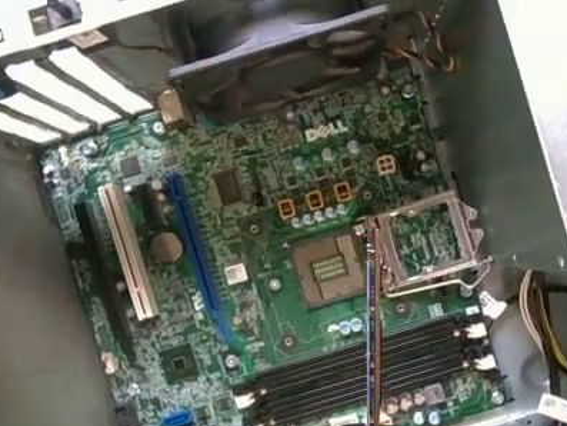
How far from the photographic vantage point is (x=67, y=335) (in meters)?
0.346

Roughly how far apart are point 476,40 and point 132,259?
0.762 feet

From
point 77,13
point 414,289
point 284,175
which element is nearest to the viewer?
point 77,13

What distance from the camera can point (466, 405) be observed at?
34.6cm

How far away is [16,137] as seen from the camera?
353 millimetres

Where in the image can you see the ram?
[372, 335]

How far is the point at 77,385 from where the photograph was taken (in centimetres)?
33.7

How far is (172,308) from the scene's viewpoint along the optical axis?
0.366 m

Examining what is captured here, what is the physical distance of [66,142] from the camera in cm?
37.8

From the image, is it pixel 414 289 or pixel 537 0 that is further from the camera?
pixel 414 289

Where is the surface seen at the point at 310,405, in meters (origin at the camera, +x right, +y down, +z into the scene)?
(0.017, 0.122, 0.350)

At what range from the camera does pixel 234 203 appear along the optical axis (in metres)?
0.366

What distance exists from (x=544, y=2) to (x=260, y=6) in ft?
0.356

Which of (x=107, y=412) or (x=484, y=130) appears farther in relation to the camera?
(x=107, y=412)

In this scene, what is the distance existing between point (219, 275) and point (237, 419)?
94mm

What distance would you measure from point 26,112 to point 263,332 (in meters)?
0.184

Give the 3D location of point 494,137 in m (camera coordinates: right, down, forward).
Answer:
(0.101, -0.036, 0.266)

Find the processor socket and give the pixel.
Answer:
[330,268]

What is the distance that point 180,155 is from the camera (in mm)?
371
